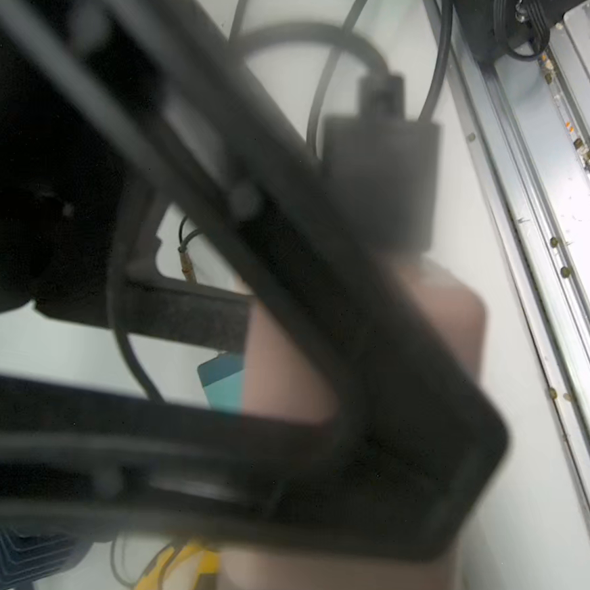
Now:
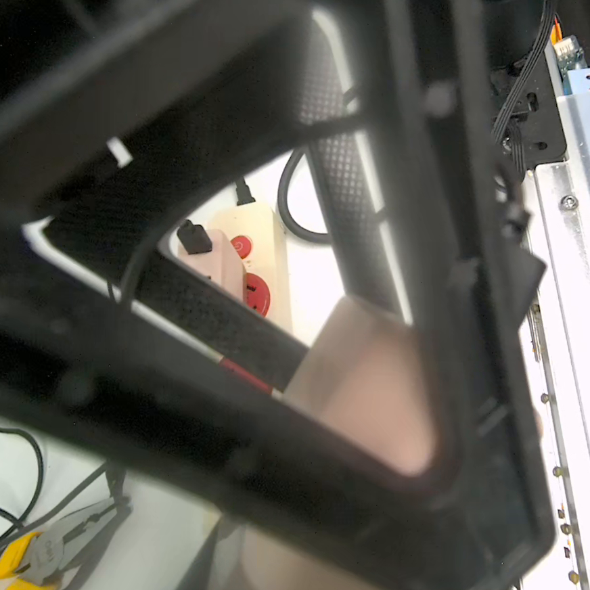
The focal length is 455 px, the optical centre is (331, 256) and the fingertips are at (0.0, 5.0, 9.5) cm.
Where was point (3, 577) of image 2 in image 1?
[195, 552]
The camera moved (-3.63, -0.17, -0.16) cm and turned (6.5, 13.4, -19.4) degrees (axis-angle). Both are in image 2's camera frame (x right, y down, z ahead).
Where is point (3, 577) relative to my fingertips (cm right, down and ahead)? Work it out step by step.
Match in image 1: (195, 552)
Lens distortion: small, but non-square pixels can throw off triangulation
Depth by eye ≈ 25.1 cm
Right of the camera ≈ -18.2 cm
Down from the camera ≈ 16.7 cm
Offset = (right, down, depth) - fingertips = (-18.2, 16.7, 25.1) - (0.0, 5.0, 9.5) = (-18.2, 11.7, 15.6) cm
Between the fingers? no
